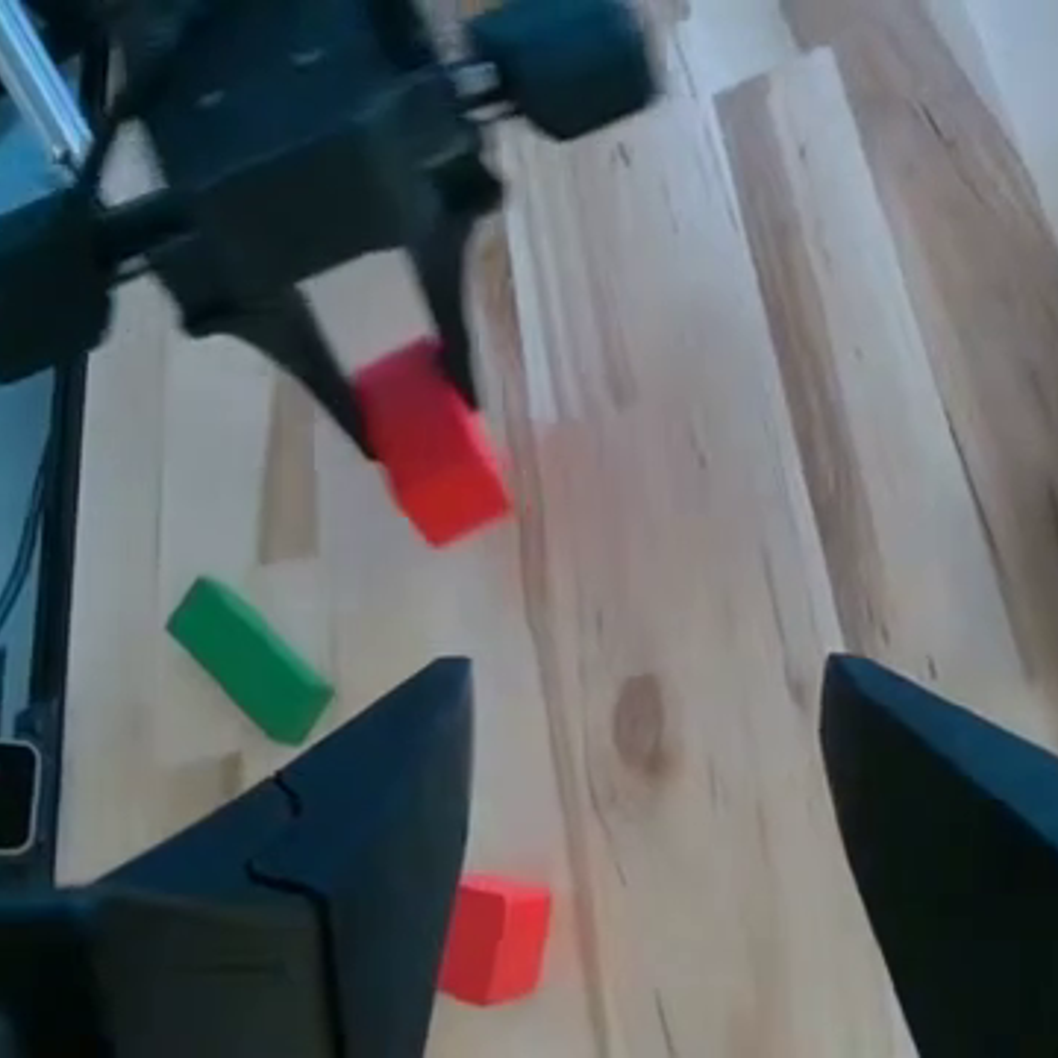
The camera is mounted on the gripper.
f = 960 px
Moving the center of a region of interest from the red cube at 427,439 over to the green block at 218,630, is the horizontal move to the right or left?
Left.
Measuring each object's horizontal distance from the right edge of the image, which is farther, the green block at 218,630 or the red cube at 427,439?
The green block.
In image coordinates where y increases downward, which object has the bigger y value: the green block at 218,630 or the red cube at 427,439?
The green block.
